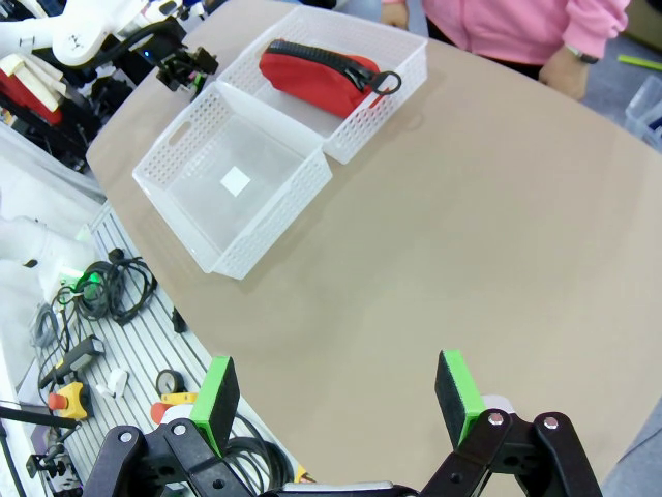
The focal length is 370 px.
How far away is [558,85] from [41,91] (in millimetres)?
1982

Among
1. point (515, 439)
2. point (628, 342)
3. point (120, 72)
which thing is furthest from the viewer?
point (120, 72)

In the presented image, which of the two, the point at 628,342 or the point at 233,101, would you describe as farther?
the point at 233,101

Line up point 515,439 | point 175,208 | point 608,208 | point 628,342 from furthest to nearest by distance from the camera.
point 175,208 > point 608,208 > point 628,342 > point 515,439

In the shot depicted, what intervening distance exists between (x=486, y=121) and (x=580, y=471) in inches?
18.80

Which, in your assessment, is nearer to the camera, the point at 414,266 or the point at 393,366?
the point at 393,366

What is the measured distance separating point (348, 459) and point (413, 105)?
472mm

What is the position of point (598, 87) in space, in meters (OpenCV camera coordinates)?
(1.259, -0.791, 1.322)

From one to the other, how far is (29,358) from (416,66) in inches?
94.98

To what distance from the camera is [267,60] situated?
520 mm

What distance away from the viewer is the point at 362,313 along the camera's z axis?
1.409 feet

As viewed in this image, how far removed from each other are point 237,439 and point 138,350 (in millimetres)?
311

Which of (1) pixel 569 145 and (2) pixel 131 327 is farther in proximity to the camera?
(2) pixel 131 327

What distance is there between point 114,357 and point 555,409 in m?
0.827

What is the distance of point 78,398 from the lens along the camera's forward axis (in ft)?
2.206

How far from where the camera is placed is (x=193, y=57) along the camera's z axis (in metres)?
0.593

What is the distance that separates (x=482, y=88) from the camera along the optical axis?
47.6 centimetres

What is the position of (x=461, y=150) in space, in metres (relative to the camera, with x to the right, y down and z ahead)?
(0.170, -0.136, 0.455)

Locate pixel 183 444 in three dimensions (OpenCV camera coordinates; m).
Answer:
(-0.040, 0.051, 0.088)

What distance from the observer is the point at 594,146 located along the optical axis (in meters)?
0.390

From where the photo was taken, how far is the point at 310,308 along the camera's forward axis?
45.3cm

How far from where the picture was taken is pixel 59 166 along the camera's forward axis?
1.779 m

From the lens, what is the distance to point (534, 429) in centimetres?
8.8
